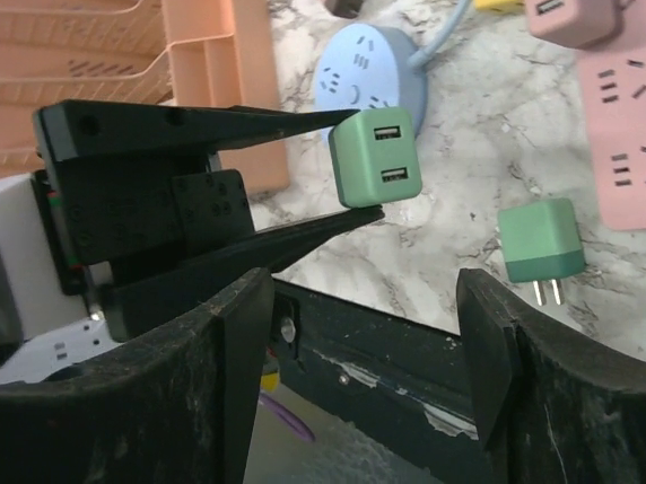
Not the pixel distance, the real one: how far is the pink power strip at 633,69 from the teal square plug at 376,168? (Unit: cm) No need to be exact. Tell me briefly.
Just about 13 cm.
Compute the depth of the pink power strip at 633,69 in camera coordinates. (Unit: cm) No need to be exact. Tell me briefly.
Around 23 cm.
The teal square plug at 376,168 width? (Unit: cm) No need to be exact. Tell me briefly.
Somewhere near 4 cm.
